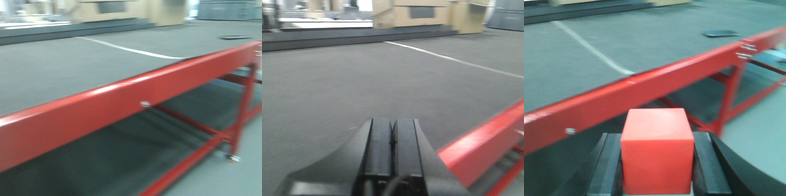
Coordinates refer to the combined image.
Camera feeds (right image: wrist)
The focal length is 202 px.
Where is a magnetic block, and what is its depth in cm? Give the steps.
Location: (657, 150)
Opposite edges: (621, 151), (694, 151)
Apparent size = 694 - 621 = 73 px
Physical size: about 3.4 cm
Distance = focal length * physical size / apparent size = 202 * 3.4 / 73 = 9.4 cm
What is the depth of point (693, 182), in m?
0.10
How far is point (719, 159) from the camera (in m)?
0.09
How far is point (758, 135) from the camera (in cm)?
139.4
